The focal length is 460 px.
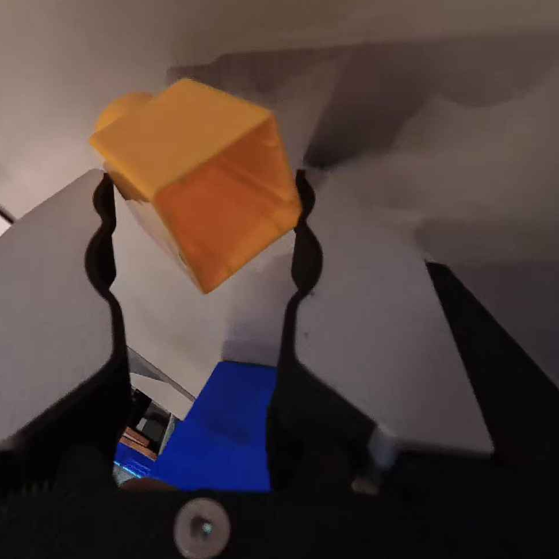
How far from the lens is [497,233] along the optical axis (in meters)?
0.139

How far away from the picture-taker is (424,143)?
4.70 inches

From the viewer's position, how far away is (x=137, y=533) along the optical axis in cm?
5.2

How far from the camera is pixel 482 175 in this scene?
0.123 meters

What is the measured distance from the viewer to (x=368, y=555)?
0.054 m

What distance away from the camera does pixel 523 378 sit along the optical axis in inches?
3.10

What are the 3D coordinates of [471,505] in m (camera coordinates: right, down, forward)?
(0.021, 0.025, 0.064)

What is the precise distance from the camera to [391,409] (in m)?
0.072

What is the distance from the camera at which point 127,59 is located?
12.8 cm

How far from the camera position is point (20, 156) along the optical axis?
20.9cm
